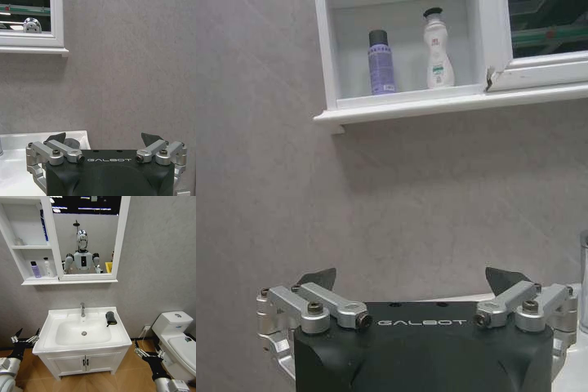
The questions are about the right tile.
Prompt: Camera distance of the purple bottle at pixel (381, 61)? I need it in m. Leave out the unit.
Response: 0.575

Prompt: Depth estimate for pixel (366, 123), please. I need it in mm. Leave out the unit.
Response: 631

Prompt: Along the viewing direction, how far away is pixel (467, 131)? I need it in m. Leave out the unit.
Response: 0.658

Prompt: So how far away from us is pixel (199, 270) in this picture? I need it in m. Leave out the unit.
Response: 0.688

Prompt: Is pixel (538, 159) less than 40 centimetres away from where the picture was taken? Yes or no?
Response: No

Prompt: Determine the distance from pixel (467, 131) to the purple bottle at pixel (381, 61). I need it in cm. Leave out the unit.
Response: 22.0

